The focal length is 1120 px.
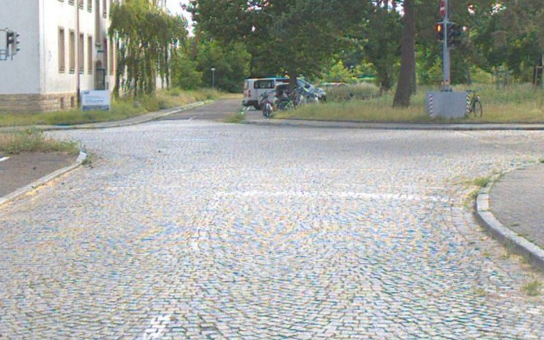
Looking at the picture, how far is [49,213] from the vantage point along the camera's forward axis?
46.9ft

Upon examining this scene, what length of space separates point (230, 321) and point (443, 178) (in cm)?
1139

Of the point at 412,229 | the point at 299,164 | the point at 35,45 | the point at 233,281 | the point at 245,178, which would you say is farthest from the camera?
the point at 35,45

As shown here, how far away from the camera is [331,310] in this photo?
7851 millimetres

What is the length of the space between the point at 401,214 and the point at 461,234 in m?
1.76

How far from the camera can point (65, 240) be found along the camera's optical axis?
455 inches

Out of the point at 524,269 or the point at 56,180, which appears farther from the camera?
the point at 56,180

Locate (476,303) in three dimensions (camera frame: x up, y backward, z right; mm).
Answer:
(-906, -8132, 1467)

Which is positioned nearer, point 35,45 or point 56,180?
point 56,180

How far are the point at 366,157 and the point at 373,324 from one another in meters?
16.1

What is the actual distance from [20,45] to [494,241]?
43241 mm

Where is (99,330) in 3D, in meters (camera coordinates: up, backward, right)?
(-0.99, -7.39, -1.11)

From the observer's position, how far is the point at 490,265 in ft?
32.5

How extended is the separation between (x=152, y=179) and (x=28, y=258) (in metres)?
8.21

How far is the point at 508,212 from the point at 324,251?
3.17 m

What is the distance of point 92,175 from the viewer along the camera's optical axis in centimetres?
1986

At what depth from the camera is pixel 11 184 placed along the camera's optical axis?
18.1 meters

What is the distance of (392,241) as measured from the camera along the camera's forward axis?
11467 mm

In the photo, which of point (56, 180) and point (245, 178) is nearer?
point (245, 178)

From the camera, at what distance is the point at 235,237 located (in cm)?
1148

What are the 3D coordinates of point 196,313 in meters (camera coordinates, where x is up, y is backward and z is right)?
(-0.93, -7.80, -0.51)

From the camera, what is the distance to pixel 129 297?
835cm

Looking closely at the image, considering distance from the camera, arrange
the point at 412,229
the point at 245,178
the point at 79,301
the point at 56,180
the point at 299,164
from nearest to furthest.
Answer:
the point at 79,301, the point at 412,229, the point at 245,178, the point at 56,180, the point at 299,164
